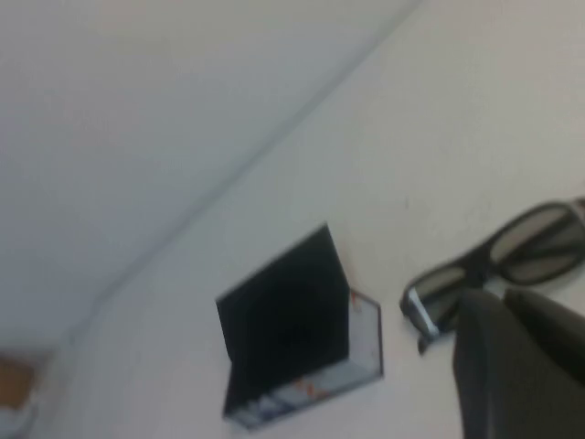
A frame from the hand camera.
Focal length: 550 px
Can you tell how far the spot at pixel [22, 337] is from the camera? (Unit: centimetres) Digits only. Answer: 121.3
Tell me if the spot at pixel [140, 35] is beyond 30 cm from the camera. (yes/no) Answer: Yes.
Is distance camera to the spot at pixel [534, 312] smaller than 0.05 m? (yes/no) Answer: No.
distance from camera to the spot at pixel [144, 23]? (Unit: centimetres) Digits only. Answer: 70.4
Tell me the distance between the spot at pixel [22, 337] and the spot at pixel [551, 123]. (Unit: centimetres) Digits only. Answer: 115.4
